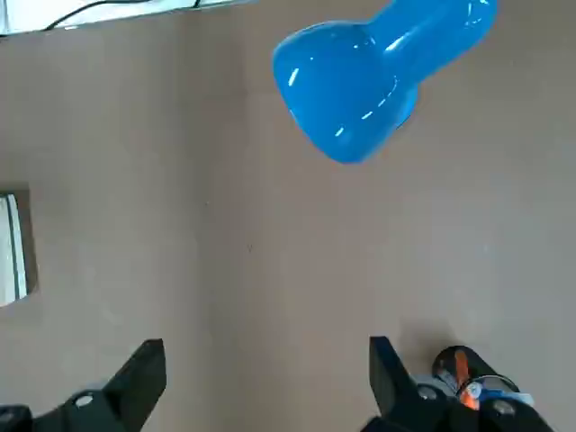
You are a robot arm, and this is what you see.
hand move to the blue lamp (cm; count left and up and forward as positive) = [-5, +14, +8]
